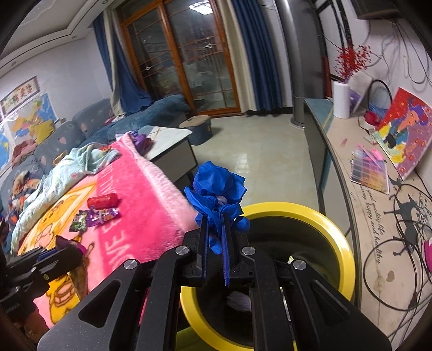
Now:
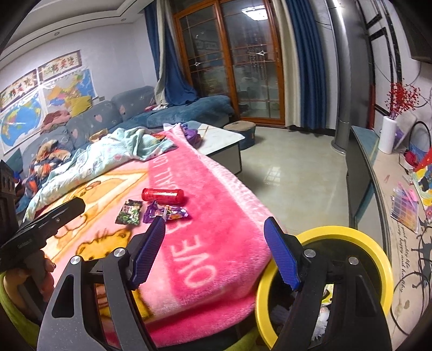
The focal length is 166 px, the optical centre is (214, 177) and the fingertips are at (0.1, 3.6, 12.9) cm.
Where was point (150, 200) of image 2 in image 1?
[93, 207]
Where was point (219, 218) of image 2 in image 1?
[141, 212]
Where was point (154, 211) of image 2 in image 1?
[93, 216]
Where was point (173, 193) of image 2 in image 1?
[107, 197]
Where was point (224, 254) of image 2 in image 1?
[140, 243]
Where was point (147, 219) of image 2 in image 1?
[89, 223]
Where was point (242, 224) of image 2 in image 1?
[156, 214]
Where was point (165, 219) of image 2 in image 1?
[102, 220]
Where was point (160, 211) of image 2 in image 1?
[96, 214]
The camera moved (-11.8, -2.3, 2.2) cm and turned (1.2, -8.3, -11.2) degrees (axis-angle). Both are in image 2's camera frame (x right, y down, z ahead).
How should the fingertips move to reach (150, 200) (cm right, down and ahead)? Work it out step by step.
Same point in image 1: (93, 207)
Lens distortion: too large to triangulate
Estimated depth ~ 34.2 cm
Right of the camera ~ -14.0 cm
Down from the camera ~ 5.0 cm
From the fingertips = (right, down, depth) - fingertips = (-14.0, 5.0, 34.2) - (0.1, 3.6, 12.9) = (-14.1, 1.4, 21.3) cm
Between the fingers? no
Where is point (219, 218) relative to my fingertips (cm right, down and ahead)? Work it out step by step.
Same point in image 1: (141, 212)
Lens distortion: too large to triangulate
Estimated depth ~ 28.6 cm
Right of the camera ~ 0.8 cm
Down from the camera ~ 7.3 cm
From the fingertips = (right, down, depth) - fingertips = (0.8, 7.3, 28.6) - (0.1, 3.6, 12.9) = (0.7, 3.7, 15.7) cm
Between the fingers? no
